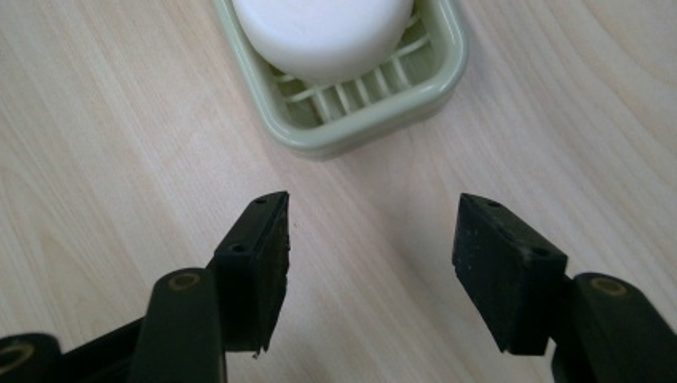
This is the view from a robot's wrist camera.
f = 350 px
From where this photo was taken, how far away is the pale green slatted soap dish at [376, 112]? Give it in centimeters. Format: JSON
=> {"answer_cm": 13.2}
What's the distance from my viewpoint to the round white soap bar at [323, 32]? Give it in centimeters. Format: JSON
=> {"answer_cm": 11.4}
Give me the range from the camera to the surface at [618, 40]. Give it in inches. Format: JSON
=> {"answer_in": 5.9}
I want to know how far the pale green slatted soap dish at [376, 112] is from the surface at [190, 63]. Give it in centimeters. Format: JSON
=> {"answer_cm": 10.2}
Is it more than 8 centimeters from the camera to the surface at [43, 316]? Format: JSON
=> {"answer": true}
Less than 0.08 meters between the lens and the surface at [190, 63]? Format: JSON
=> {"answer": false}
